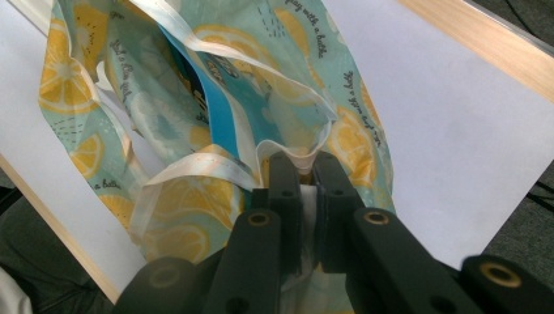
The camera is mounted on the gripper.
Prompt: Does the camera see point (58, 220) from a shorter distance than point (327, 237)?
[a] No [b] Yes
Response: a

Prompt: Does the camera see point (68, 267) from a shorter distance than point (80, 189)?
[a] No [b] Yes
Response: a

Prompt: Does the camera see point (388, 59) from a shorter distance than point (333, 230)?
[a] Yes [b] No
Response: b

Prompt: Where along the depth axis is point (494, 51), counting from the camera?
[a] 20.8 inches [b] 14.0 inches
Response: b

Prompt: Let me check the distance from point (388, 59) to point (58, 220).
[a] 111.3 inches [b] 60.9 inches [c] 18.3 inches [d] 33.4 inches
Response: c

Prompt: What's the 3D distance point (333, 230) to point (68, 267)?
[a] 22.4 inches [b] 33.3 inches
Response: a

Prompt: how far is it point (80, 189) to point (494, 51)
[a] 12.6 inches [b] 21.7 inches
Response: b

